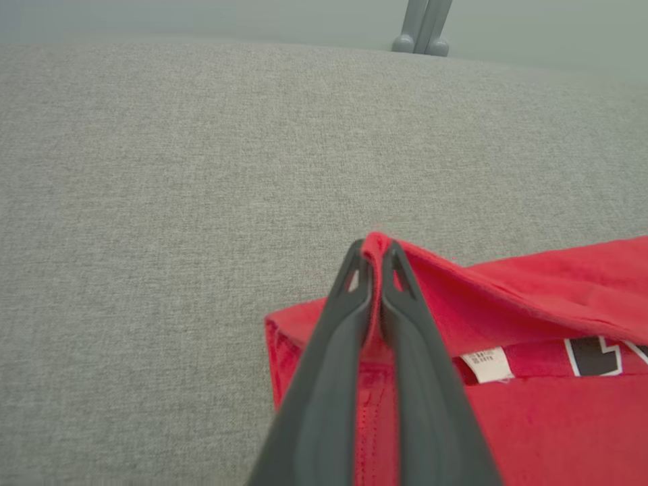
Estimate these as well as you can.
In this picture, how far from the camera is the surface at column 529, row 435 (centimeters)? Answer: That's 13.7 centimeters.
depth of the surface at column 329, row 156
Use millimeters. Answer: That's 216 millimeters.
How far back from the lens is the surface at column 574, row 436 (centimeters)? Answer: Roughly 13.8 centimeters from the viewpoint.
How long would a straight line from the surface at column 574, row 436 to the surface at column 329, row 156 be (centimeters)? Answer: About 20.1 centimeters, straight-line.
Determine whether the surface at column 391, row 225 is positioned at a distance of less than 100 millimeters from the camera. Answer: Nope.
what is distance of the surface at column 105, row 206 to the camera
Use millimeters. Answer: Depth: 190 millimeters.
